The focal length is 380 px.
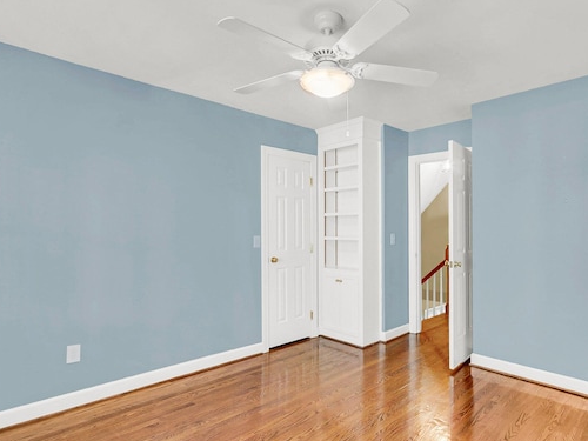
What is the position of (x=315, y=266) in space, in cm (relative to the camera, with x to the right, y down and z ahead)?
(27, 54, 446)

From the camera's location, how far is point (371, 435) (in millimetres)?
2348

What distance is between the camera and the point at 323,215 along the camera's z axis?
4501 millimetres

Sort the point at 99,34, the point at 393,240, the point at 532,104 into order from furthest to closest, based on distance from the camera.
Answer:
the point at 393,240 → the point at 532,104 → the point at 99,34

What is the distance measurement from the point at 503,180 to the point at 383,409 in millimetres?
2187

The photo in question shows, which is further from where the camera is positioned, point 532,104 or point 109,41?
point 532,104

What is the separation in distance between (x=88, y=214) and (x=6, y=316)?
32.1 inches

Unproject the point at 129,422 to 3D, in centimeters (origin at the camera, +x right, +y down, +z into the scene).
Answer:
(-109, 136, 264)

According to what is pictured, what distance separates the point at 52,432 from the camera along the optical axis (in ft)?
8.31

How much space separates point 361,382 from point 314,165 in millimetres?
2428

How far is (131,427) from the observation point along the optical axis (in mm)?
2576

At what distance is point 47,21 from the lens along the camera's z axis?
89.5 inches

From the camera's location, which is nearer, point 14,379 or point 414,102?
point 14,379

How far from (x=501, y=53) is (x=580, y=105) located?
3.18ft

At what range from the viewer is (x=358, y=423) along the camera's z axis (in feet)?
8.18

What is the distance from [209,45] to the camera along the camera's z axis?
2.45m

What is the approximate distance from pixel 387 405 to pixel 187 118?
2.87m

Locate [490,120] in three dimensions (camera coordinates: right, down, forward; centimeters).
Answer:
(181, -92, 334)

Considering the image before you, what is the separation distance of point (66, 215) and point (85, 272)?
1.40 feet

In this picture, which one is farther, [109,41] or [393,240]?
[393,240]

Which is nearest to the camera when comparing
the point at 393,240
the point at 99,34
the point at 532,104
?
the point at 99,34

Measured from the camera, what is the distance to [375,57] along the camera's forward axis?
2.48m

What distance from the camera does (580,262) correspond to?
2.80 meters
